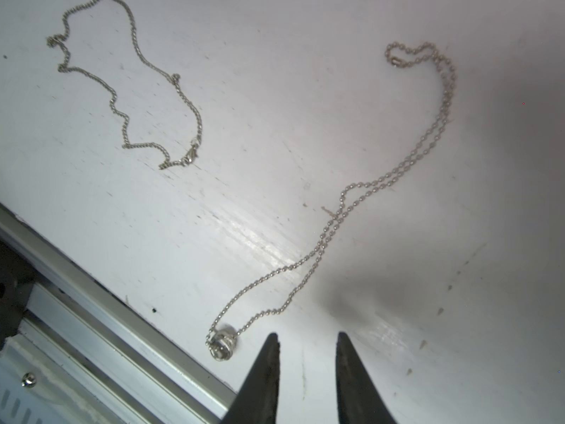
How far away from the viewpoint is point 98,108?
15.5 cm

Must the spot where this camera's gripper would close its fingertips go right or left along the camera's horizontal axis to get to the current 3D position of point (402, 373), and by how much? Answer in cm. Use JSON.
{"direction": "right", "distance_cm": 5.5}

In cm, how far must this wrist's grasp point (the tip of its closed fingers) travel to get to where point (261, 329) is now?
5.1

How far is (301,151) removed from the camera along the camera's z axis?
12.4 centimetres

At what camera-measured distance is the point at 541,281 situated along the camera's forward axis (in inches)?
3.91

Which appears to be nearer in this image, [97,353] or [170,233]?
[170,233]

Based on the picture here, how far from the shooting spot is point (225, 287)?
144 mm

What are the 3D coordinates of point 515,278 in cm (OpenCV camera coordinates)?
(10.9, 2.9, 10.2)

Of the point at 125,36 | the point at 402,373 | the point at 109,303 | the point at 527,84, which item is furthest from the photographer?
the point at 109,303

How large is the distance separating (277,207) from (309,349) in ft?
0.250

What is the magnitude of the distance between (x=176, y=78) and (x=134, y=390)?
7.42 inches

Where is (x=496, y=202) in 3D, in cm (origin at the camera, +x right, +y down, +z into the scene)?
(9.9, -0.4, 10.2)

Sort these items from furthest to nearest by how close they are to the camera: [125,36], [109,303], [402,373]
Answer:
[109,303] → [125,36] → [402,373]

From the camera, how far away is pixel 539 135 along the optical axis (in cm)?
9.5

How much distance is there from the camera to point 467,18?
98 mm

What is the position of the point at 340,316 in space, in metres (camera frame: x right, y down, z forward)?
(0.032, 0.053, 0.127)

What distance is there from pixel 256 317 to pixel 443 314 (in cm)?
9.9

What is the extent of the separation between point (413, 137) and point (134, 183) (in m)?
0.160

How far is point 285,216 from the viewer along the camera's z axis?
129mm

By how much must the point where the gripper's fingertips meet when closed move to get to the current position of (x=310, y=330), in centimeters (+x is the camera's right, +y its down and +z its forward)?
(0.7, 1.2, 3.7)

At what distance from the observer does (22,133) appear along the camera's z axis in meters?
0.173

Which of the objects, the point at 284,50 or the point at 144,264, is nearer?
the point at 284,50

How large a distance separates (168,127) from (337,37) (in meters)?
0.103

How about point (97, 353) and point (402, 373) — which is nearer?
point (402, 373)

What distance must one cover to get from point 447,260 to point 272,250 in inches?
3.51

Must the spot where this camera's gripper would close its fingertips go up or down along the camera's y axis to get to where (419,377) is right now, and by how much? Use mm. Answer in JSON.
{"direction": "down", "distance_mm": 30}

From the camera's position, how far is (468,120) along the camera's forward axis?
102 mm
